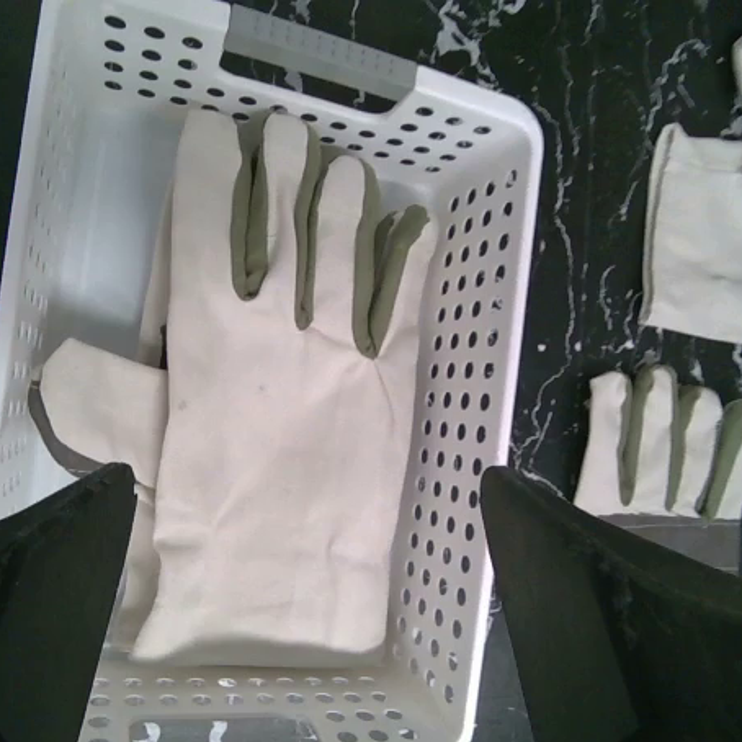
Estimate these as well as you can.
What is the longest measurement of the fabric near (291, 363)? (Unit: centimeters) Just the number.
25.7

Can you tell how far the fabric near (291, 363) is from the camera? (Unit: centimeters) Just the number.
31.5

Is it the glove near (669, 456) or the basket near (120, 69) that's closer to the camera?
basket

